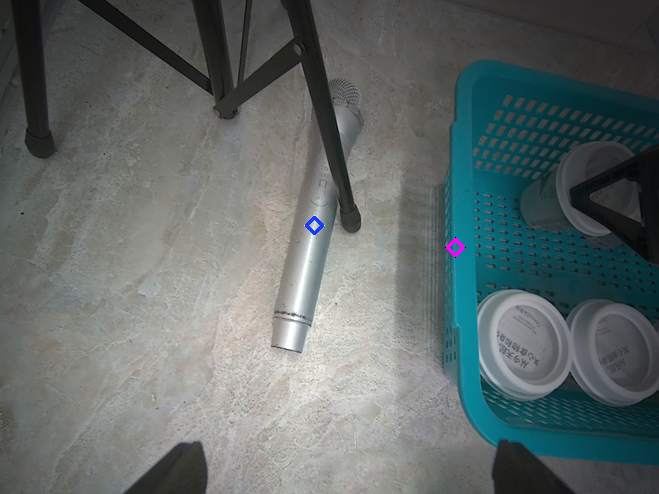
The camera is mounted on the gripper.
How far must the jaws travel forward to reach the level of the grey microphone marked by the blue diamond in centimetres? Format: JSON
{"estimate_cm": 20.7}
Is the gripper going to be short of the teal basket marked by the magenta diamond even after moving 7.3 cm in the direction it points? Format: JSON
{"estimate": true}
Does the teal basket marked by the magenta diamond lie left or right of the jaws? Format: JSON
{"estimate": "right"}
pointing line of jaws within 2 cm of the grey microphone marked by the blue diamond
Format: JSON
{"estimate": false}
